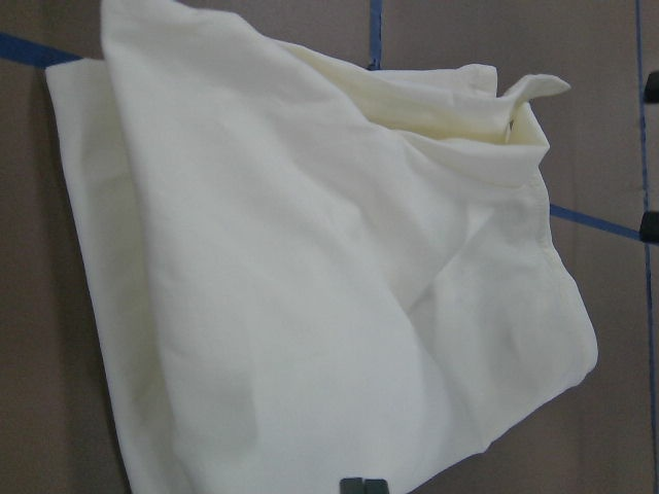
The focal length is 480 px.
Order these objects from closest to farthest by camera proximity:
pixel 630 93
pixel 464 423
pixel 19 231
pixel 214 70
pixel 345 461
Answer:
pixel 19 231, pixel 214 70, pixel 345 461, pixel 464 423, pixel 630 93

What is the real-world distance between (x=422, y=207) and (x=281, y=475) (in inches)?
6.26

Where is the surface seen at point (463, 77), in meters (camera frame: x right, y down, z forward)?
(0.094, -0.121, 0.336)

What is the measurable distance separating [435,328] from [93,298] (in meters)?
0.201

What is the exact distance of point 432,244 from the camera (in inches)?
11.20

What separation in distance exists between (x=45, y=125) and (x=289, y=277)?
118mm

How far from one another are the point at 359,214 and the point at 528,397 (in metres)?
0.215

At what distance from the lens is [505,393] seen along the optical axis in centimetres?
34.7

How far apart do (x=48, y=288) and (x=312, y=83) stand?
5.75 inches

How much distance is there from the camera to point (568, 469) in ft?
1.294

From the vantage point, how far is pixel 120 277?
20.2cm

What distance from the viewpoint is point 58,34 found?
0.196m

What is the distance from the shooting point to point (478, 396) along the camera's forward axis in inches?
12.89

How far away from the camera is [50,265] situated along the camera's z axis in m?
0.188

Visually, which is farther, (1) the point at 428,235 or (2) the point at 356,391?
(1) the point at 428,235

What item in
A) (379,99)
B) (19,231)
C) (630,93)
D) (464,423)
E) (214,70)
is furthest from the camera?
(630,93)

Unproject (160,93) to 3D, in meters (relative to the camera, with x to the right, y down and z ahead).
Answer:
(-0.070, -0.065, 0.198)

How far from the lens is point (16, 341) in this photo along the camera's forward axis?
18.0 centimetres

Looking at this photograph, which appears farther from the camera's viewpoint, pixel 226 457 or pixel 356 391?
pixel 356 391

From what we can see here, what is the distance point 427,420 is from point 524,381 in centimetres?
11.8

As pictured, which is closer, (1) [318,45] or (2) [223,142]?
(2) [223,142]

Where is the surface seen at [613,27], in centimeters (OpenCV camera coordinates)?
(30.4, -23.9, 51.2)

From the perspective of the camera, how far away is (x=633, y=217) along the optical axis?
503 mm
